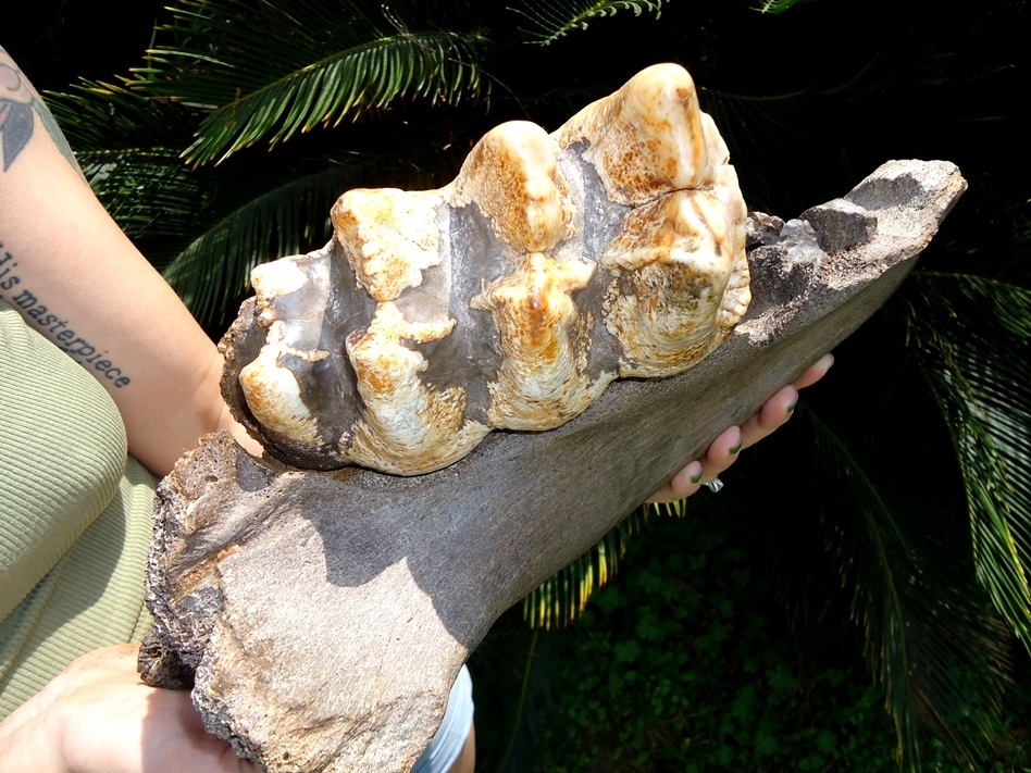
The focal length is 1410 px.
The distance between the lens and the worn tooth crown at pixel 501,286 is 45 cm.
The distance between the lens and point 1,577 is 51 cm.
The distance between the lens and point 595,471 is 54 cm.
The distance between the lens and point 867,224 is 54 cm.
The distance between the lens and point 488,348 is 46 cm.
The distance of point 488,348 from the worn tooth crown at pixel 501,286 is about 2 cm.
